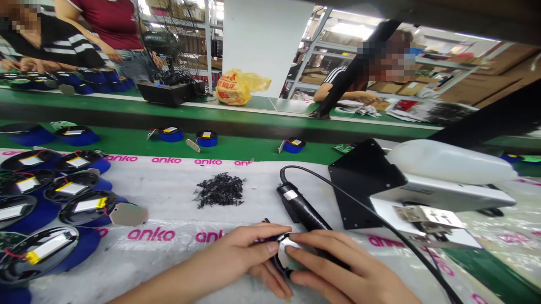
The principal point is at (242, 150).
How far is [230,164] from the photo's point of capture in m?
0.32

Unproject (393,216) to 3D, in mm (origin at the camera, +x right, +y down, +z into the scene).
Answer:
(220, 128, 193)

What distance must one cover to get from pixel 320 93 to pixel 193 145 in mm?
972

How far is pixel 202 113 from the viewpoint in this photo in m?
0.56

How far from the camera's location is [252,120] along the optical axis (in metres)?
0.60

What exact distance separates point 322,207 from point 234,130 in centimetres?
40.5

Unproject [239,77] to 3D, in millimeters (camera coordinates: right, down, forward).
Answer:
(-20, -405, 549)

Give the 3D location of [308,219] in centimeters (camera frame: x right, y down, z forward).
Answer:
(10.4, 14.7, 21.4)

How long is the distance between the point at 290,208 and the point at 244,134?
0.37 metres

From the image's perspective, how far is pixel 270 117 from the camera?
62.1 cm

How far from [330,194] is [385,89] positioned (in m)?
2.71

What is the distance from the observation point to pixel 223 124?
1.638ft

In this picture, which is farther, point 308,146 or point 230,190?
point 308,146

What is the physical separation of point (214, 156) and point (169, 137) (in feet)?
0.48

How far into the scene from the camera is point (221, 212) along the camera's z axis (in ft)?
0.77

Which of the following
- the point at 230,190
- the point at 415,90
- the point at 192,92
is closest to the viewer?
the point at 230,190

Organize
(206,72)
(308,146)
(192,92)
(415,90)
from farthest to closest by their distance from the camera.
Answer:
(415,90) → (206,72) → (192,92) → (308,146)

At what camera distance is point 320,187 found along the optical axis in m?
0.29

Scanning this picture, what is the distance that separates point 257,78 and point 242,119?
0.891 ft

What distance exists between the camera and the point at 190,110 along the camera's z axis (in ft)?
1.86

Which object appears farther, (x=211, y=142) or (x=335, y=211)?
(x=211, y=142)

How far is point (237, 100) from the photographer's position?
24.95 inches

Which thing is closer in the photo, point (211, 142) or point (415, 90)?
point (211, 142)
